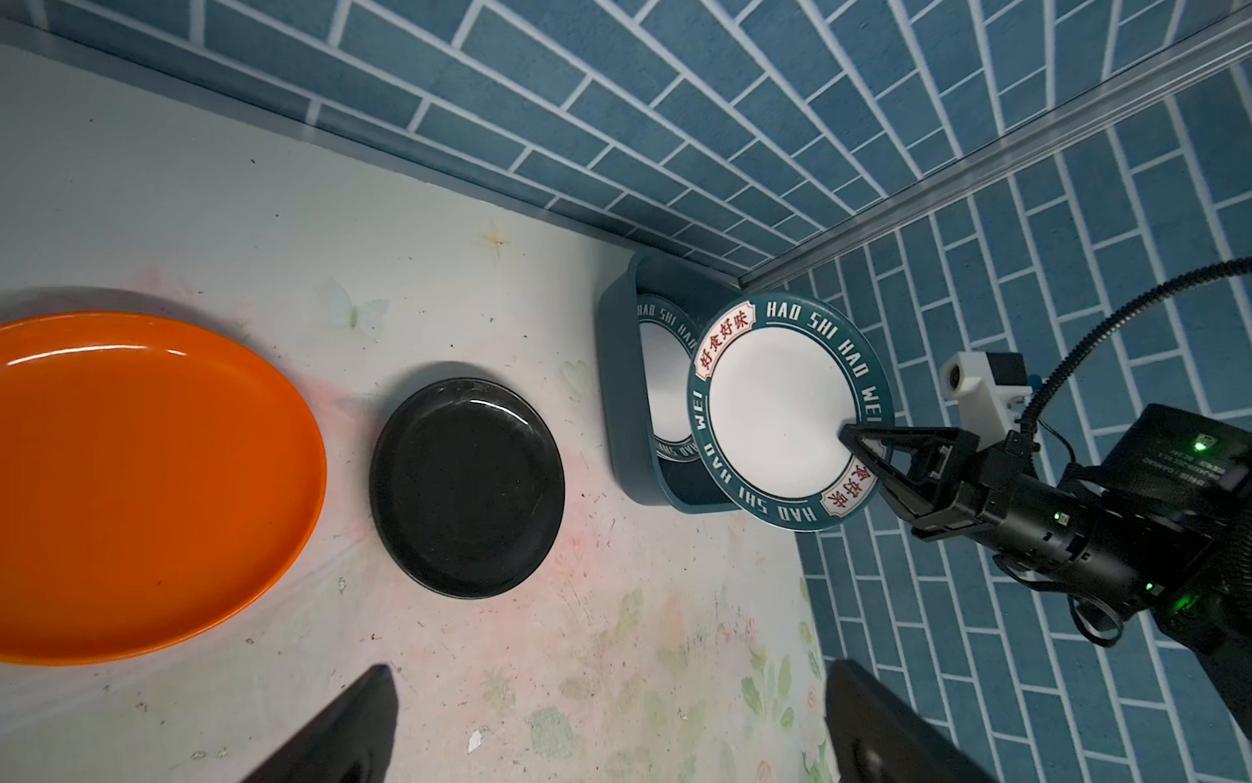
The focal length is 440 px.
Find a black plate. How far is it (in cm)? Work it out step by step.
Pixel: (467, 477)
Edge pixels: (370, 488), (564, 488)
Size in pixels = 564 − 370 = 194 px
Physical size ≈ 14.6 cm
Depth = focal length × physical size / size in pixels = 440 × 14.6 / 194 = 33.1 cm
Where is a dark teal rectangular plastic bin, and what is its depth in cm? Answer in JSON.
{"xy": [658, 482], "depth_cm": 37.8}
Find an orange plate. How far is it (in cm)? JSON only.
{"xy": [163, 452], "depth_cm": 22.4}
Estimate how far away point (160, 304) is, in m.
0.238
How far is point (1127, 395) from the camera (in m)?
0.477
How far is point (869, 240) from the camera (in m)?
0.635
